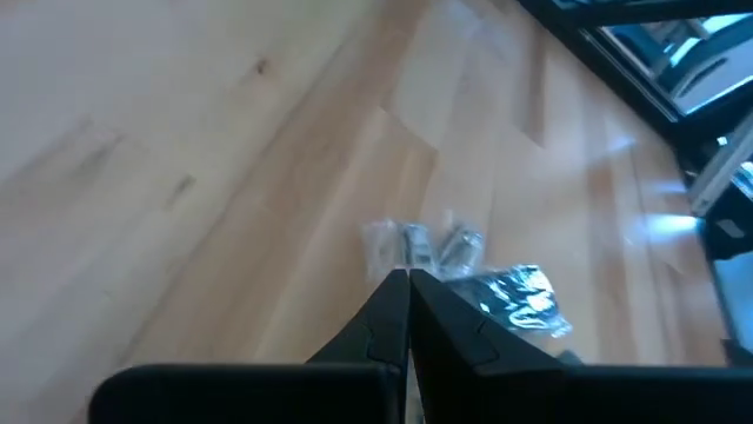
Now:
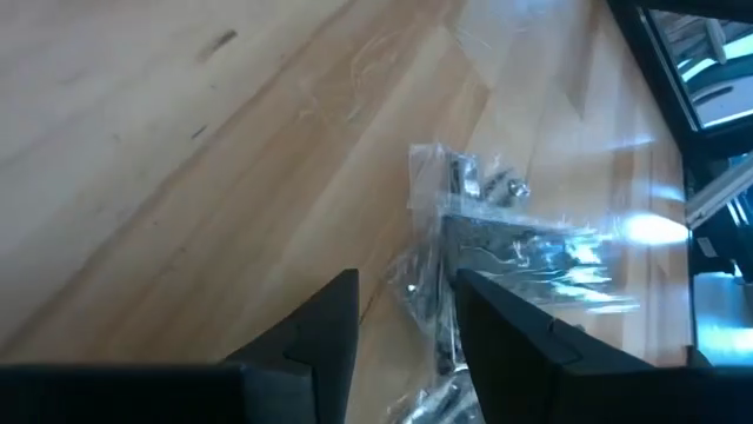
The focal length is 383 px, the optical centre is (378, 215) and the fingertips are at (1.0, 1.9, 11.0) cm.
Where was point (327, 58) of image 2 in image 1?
[275, 172]
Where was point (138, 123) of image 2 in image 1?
[121, 274]
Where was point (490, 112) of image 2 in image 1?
[439, 171]
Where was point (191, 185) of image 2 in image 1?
[170, 312]
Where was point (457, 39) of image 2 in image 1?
[396, 116]
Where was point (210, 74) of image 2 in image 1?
[176, 217]
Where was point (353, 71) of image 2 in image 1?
[300, 175]
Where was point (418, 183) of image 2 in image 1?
[372, 257]
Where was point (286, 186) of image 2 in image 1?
[252, 290]
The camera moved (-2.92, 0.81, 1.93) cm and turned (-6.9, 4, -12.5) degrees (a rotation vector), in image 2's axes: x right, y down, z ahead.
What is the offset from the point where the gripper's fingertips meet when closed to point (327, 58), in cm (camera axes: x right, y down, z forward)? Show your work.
In image 1: (275, 172)
Lens distortion: small
Corrected for the turn = (275, 172) rotated by (6.9, -4, 12.5) degrees = (261, 98)
Shift in x = 261 - 327 = -66 px
Pixels from centre = 261 - 378 = -117 px
Depth = (focal length * move right - pixels from centre * move ahead) / shift = (383 * (-2.92) - (-117) * 1.93) / (-66) = (-1118.36 - (-225.81)) / (-66) = -892.55 / (-66) = 13.5 cm
Right of the camera = (x - centre x) * depth / focal length = (327 - 378) * 13.5 / 383 = -1.8 cm
Down from the camera = (y - centre y) * depth / focal length = (58 - 215) * 13.5 / 383 = -5.5 cm
From the fingertips = (right, down, depth) - fingertips = (-1.8, -5.5, 13.5) - (1.0, 1.9, 11.0) = (-2.8, -7.4, 2.5) cm
Between the fingers? no
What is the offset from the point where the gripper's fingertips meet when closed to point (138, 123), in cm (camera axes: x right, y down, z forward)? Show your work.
In image 1: (121, 274)
Lens distortion: small
Corrected for the turn = (121, 274) rotated by (6.9, -4, 12.5) degrees = (79, 167)
Shift in x = 79 - 138 = -59 px
Pixels from centre = 79 - 378 = -299 px
Depth = (focal length * move right - pixels from centre * move ahead) / shift = (383 * (-2.92) - (-299) * 1.93) / (-59) = (-1118.36 - (-577.07)) / (-59) = -541.29 / (-59) = 9.2 cm
Right of the camera: about -5.9 cm
Down from the camera: about -2.3 cm
From the fingertips = (right, down, depth) - fingertips = (-5.9, -2.3, 9.2) - (1.0, 1.9, 11.0) = (-6.9, -4.2, -1.8) cm
Between the fingers? no
